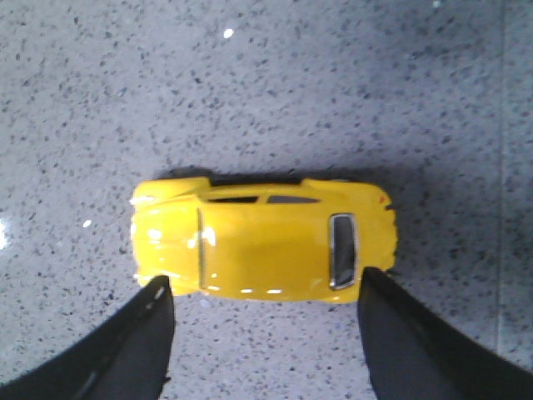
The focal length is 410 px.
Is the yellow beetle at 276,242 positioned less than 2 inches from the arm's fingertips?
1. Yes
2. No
1
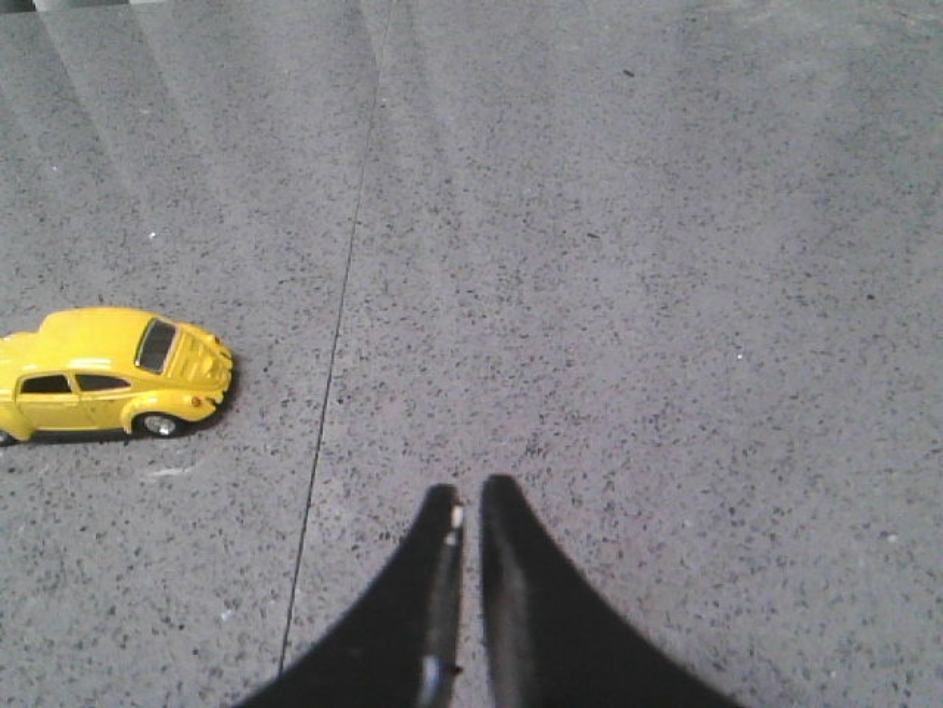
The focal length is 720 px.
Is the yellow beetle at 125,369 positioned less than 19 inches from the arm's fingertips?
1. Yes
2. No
1
